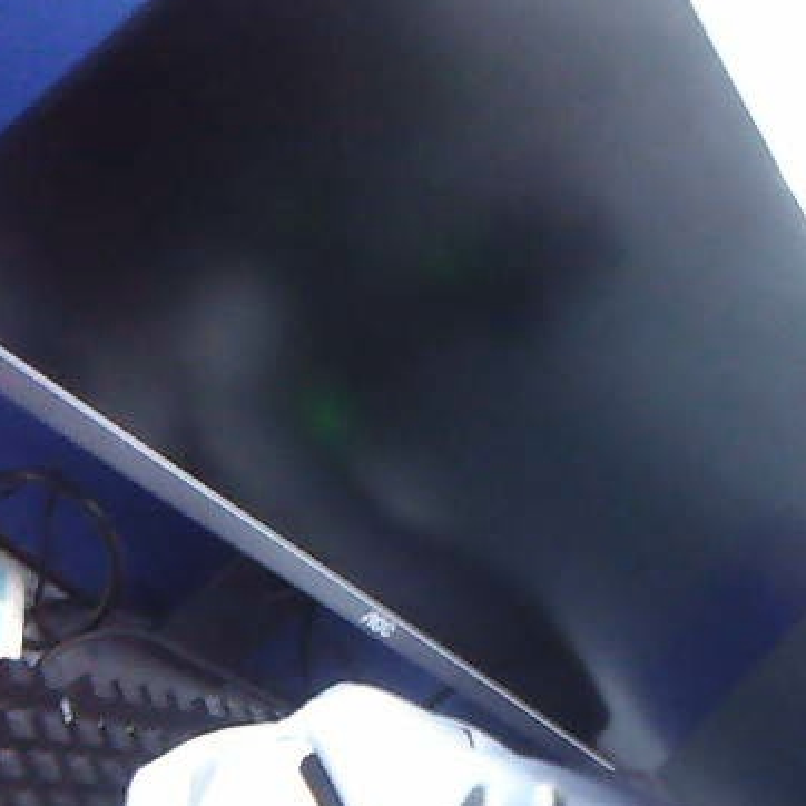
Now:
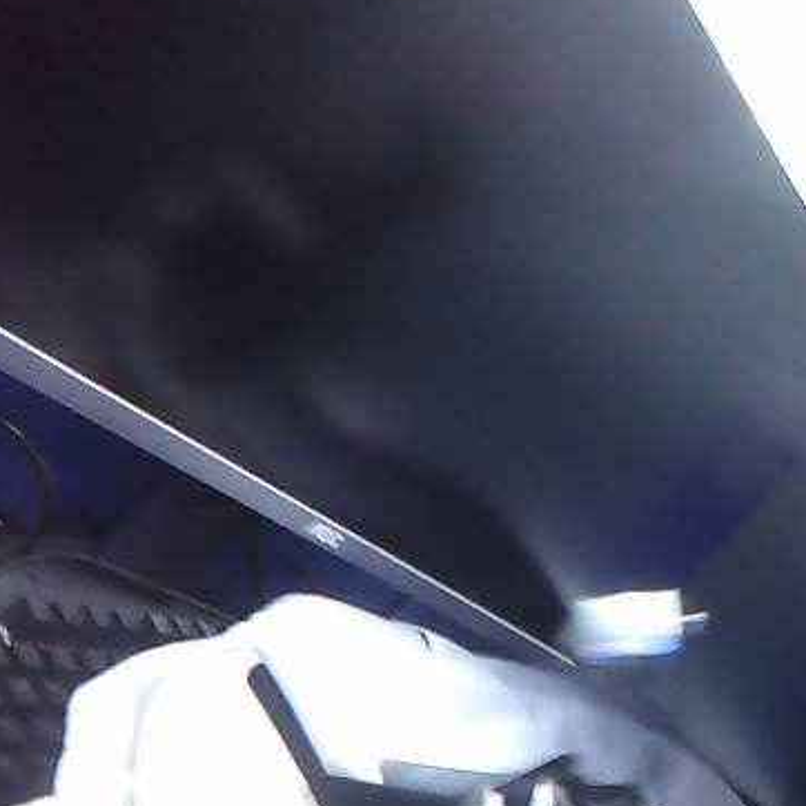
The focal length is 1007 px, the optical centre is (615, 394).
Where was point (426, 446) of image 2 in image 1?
[480, 540]
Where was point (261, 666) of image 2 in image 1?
[313, 756]
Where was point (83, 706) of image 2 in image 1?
[140, 791]
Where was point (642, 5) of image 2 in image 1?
[710, 129]
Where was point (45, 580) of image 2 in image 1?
[107, 656]
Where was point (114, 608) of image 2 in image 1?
[171, 689]
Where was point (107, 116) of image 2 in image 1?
[208, 221]
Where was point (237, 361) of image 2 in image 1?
[307, 452]
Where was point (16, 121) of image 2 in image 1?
[125, 223]
